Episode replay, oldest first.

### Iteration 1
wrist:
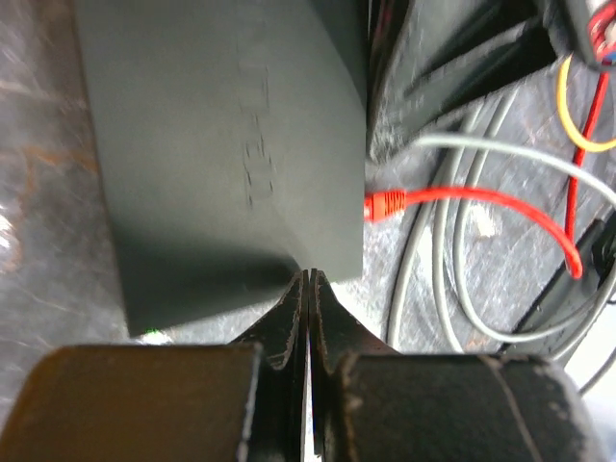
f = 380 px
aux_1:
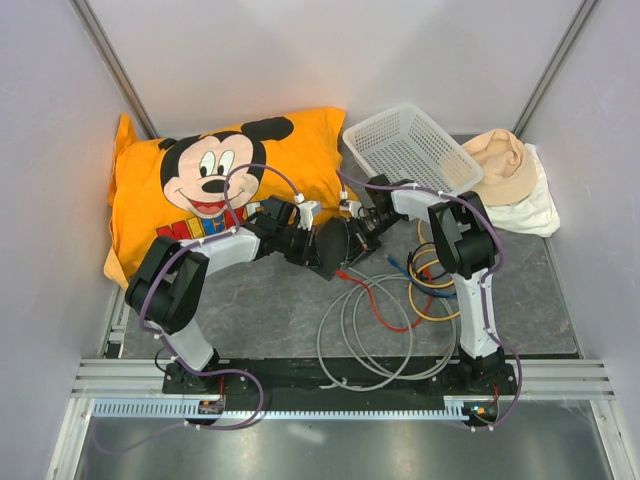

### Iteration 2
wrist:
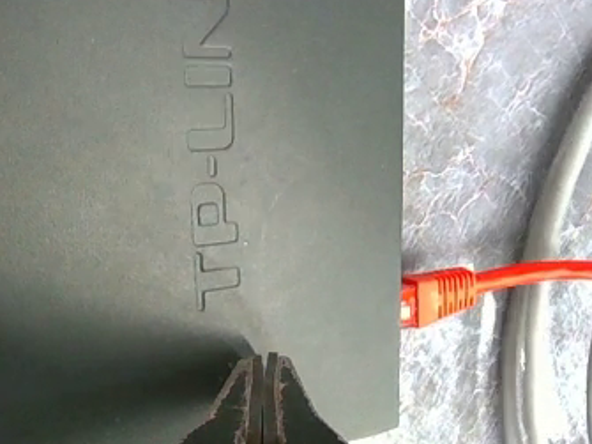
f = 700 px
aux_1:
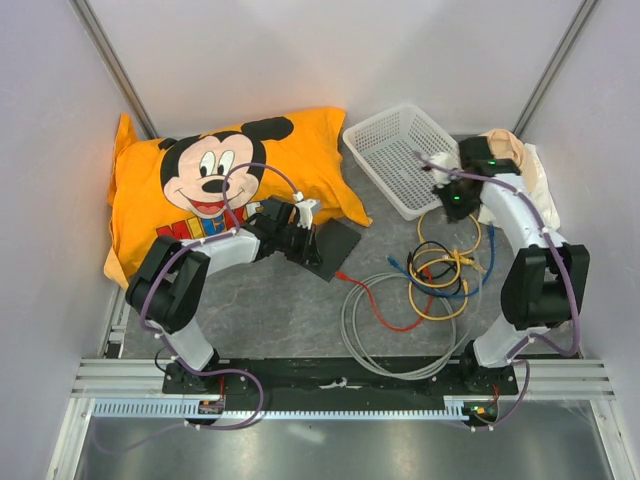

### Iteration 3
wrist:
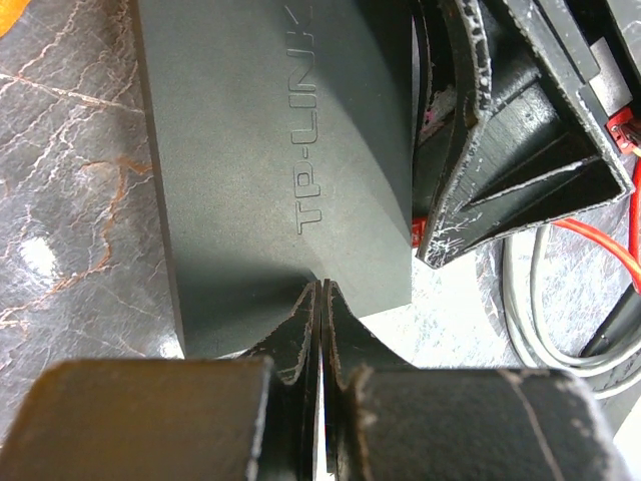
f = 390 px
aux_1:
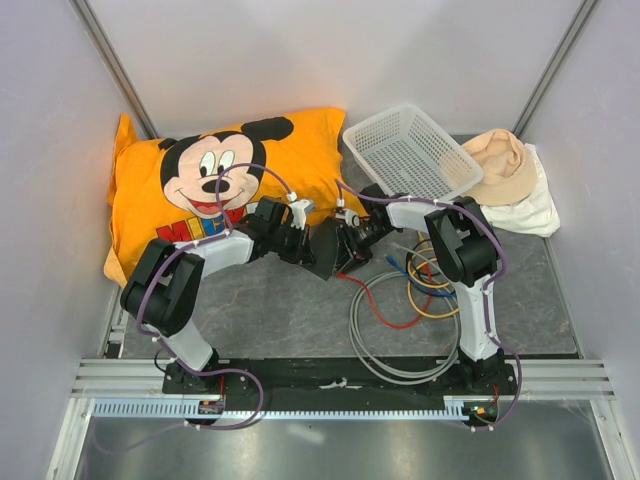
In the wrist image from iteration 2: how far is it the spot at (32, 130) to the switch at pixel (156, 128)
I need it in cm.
Roughly 2.3 centimeters.
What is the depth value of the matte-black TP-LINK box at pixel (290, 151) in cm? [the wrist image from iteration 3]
It's roughly 13.9 centimeters from the lens.
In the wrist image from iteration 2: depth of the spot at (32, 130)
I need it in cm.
The spot at (32, 130) sits about 12.2 centimeters away.
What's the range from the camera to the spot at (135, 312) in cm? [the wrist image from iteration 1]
It's roughly 12.5 centimeters from the lens.
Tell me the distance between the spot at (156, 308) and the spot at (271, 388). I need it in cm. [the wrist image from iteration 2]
About 2.9 centimeters.
